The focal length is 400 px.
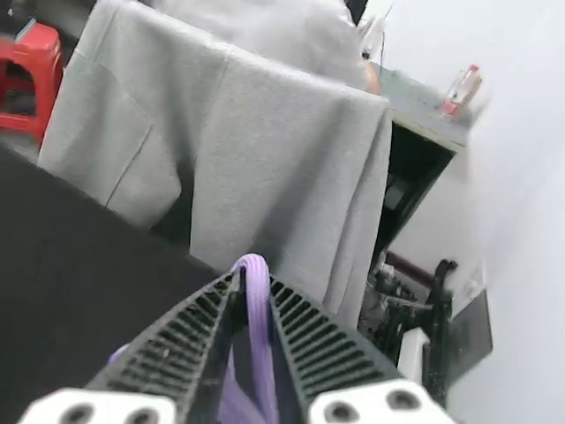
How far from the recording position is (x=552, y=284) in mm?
1016

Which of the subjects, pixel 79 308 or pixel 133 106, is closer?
pixel 79 308

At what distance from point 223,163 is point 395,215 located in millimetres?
1472

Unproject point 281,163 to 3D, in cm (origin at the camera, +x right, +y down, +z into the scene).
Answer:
(0.7, -7.1, 64.4)

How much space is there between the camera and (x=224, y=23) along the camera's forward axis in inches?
27.31

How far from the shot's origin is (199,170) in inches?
26.06

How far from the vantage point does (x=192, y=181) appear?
70.5 centimetres

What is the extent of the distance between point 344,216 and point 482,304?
877 millimetres

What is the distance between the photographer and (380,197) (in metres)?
0.722

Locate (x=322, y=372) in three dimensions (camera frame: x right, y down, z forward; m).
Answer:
(0.010, 0.037, 0.091)

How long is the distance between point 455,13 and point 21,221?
5.725 feet

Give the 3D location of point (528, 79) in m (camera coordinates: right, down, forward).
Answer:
(0.971, -0.498, 1.544)

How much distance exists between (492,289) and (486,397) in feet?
1.276

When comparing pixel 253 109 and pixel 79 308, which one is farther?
pixel 253 109

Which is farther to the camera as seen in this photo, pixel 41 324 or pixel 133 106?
pixel 133 106

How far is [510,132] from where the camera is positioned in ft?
5.151

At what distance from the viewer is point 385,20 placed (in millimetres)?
1754

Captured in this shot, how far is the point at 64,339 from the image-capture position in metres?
0.406

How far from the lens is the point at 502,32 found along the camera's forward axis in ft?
5.202

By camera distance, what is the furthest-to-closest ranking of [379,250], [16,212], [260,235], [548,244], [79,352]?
[379,250]
[548,244]
[260,235]
[16,212]
[79,352]

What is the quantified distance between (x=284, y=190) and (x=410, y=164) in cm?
130.0

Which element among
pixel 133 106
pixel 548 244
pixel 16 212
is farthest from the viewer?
pixel 548 244

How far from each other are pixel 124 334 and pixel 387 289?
1499mm
